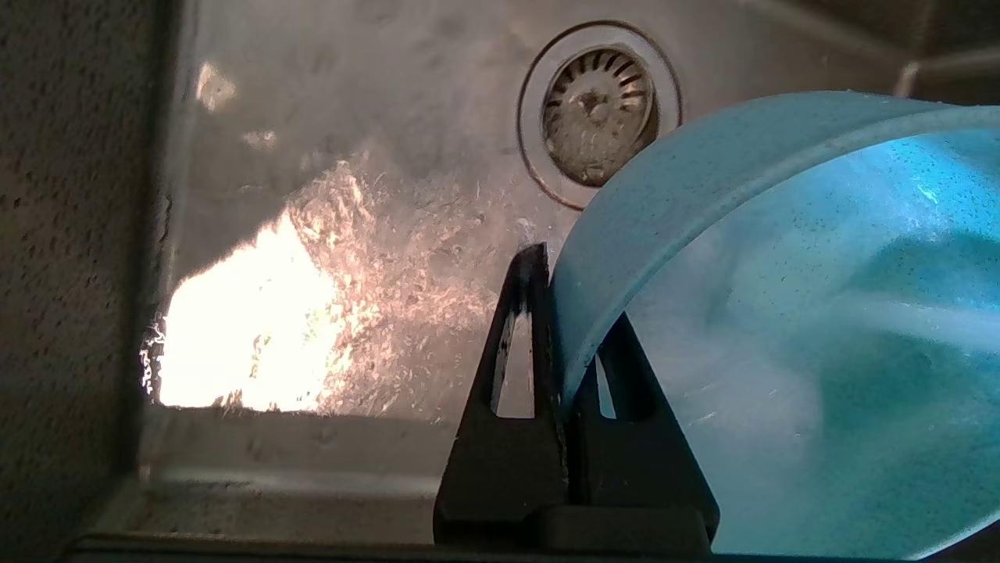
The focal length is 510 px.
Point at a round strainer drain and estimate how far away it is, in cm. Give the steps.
Position in the image: (598, 106)
Edge pixels: (525, 162), (655, 48)
Size in the image = sqrt((655 - 525)^2 + (162 - 48)^2) = 173 px
Real size: about 11.7 cm
Distance = focal length * real size / size in the image = 510 * 11.7 / 173 = 34.5 cm
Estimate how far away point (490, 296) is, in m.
0.33
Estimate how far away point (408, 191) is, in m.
0.30
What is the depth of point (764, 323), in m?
0.17
